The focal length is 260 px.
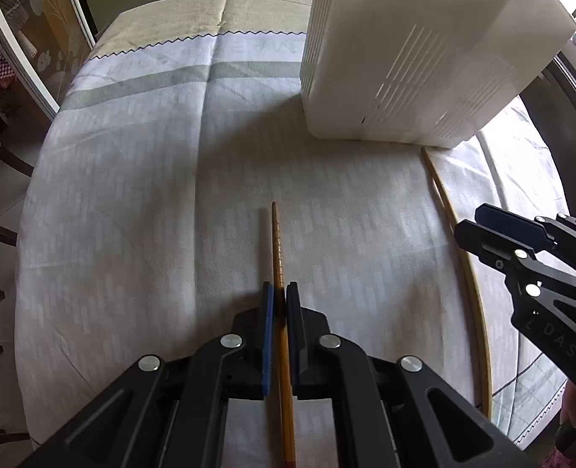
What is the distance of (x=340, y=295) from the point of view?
0.137 meters

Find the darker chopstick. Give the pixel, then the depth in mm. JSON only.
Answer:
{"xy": [279, 245], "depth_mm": 135}

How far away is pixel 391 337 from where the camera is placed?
0.133 metres

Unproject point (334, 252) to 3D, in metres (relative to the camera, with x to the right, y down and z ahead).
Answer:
(0.026, 0.010, 0.143)

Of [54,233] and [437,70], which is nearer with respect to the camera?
[437,70]

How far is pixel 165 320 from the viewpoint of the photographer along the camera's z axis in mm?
121

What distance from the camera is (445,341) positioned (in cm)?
13.6

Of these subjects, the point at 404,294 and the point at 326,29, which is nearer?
the point at 326,29

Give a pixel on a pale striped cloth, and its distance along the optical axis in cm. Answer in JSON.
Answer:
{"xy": [144, 203], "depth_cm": 13.6}

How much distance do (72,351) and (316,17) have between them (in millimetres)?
235

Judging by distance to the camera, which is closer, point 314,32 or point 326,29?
point 326,29

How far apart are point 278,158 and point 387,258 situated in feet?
0.289

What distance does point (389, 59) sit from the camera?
94mm

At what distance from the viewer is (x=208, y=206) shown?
141 millimetres

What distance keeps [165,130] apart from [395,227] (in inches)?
6.38

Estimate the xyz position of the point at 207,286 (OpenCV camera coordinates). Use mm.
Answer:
(-42, 27, 129)

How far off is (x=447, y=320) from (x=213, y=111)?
0.208m

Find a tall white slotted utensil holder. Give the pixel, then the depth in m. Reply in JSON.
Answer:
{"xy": [416, 49], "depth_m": 0.086}

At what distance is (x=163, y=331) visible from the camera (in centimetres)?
11.9

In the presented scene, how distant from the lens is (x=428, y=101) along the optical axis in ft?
0.399
